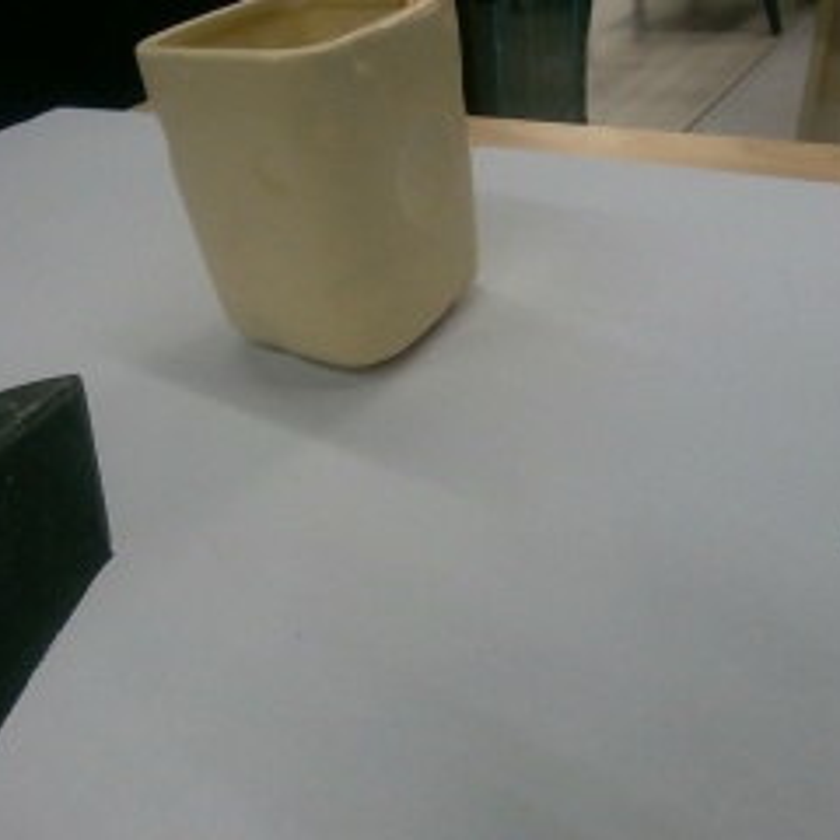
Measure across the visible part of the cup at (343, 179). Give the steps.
True size ≈ 9.9 cm
Edges: (183, 196), (469, 166)
Size in the image = sqrt((469 - 183)^2 + (196 - 166)^2) = 288 px
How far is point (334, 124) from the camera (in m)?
0.217
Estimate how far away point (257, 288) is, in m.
0.267
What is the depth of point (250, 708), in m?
0.175
